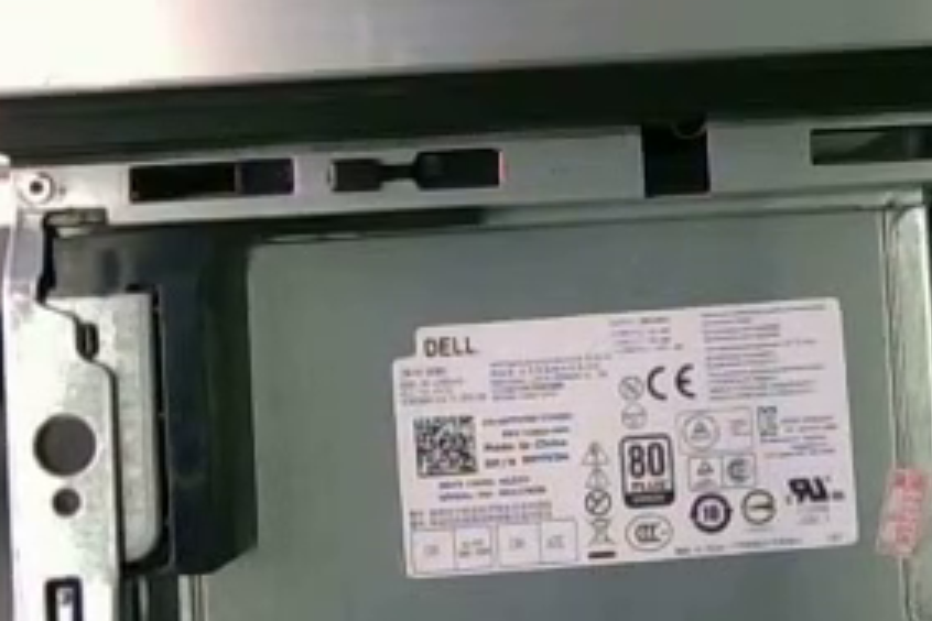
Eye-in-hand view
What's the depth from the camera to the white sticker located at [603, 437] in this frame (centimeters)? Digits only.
22.2
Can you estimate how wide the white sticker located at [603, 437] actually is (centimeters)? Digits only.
4.2
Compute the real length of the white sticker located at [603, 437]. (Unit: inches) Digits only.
3.0
